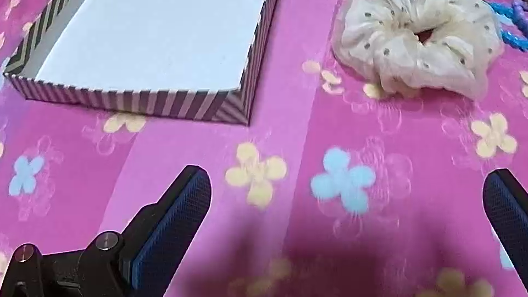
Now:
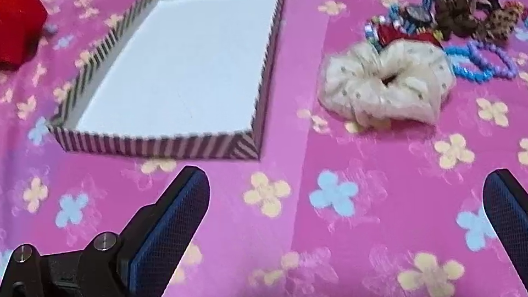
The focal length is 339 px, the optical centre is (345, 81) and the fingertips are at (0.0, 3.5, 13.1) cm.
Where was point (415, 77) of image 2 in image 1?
[459, 36]
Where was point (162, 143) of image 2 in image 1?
[126, 96]
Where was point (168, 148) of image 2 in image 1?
[135, 103]
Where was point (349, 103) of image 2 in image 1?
[371, 60]
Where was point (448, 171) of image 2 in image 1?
[486, 162]
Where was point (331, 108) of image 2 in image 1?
[347, 63]
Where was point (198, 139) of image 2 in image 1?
[170, 96]
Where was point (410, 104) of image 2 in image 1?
[451, 71]
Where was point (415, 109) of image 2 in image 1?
[457, 78]
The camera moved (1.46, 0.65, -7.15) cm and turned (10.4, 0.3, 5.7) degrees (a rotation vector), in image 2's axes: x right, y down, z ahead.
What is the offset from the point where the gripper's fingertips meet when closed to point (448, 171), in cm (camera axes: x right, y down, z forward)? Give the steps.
Same point in image 1: (486, 162)
Lens distortion: too large to triangulate
Depth ~ 27.2 cm
Right of the camera ~ 8.7 cm
Down from the camera ~ 7.6 cm
From the fingertips = (right, down, depth) - fingertips = (8.7, 7.6, 27.2) - (0.0, 3.5, 13.1) = (8.7, 4.1, 14.1) cm
Between the fingers? no
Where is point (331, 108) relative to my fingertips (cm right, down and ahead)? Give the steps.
Same point in image 1: (347, 63)
Lens distortion: small
With the camera's turn undone = (347, 63) rotated by (-10.4, -0.3, -5.7) degrees = (347, 125)
Parallax in y = 125 - 108 = 17 px
Pixels from centre = 125 - 81 = 44 px
Depth = (focal length * move down - pixels from centre * move ahead) / parallax = (339 * 0.65 - 44 * (-7.15)) / 17 = (220.35 - (-314.6)) / 17 = 534.95 / 17 = 31.5 cm
Right of the camera = (x - centre x) * depth / focal length = (331 - 345) * 31.5 / 339 = -1.3 cm
Down from the camera = (y - centre y) * depth / focal length = (108 - 81) * 31.5 / 339 = 2.5 cm
From the fingertips = (right, down, depth) - fingertips = (-1.3, 2.5, 31.5) - (0.0, 3.5, 13.1) = (-1.3, -1.0, 18.4) cm
Between the fingers? no
